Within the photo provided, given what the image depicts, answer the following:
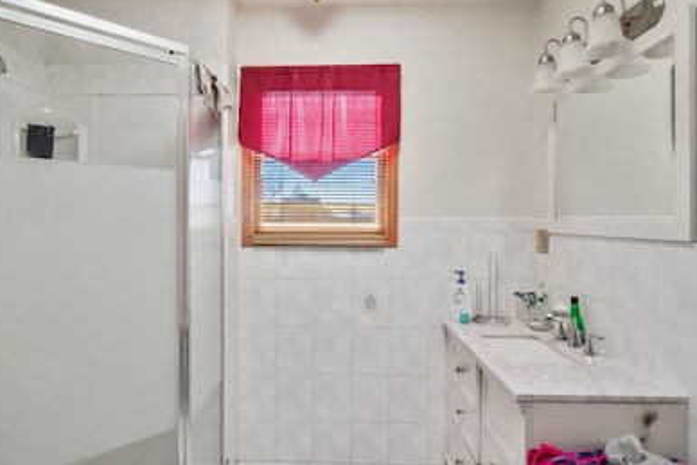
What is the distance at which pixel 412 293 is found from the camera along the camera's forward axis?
7.14 ft

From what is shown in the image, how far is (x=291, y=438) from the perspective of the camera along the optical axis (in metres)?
2.17

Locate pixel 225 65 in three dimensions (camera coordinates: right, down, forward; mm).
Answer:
(-590, -792, 1983)

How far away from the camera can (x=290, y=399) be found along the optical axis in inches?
85.2

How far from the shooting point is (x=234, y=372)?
212cm

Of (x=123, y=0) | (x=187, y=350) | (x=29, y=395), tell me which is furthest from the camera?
(x=123, y=0)

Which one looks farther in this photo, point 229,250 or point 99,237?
point 229,250

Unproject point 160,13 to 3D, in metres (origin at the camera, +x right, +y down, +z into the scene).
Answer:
(-0.91, -1.06, 2.00)

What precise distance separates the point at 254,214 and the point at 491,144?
1.27 meters

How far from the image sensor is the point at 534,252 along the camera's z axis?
7.13ft

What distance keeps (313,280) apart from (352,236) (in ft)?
1.01

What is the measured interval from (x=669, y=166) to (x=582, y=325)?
2.32 ft

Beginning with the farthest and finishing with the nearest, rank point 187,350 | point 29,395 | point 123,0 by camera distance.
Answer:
1. point 123,0
2. point 187,350
3. point 29,395

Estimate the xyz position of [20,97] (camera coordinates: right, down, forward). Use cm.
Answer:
(-92, -38, 114)

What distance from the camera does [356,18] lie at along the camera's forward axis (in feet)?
7.10

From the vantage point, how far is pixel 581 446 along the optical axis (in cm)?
123

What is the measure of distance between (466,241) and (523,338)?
0.53 meters

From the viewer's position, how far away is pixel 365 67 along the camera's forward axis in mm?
2132

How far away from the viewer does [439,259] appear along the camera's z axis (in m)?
2.18

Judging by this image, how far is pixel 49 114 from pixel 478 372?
5.61ft

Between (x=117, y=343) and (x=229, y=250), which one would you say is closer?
(x=117, y=343)

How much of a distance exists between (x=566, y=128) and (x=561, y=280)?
0.67 meters

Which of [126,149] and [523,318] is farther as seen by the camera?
[523,318]
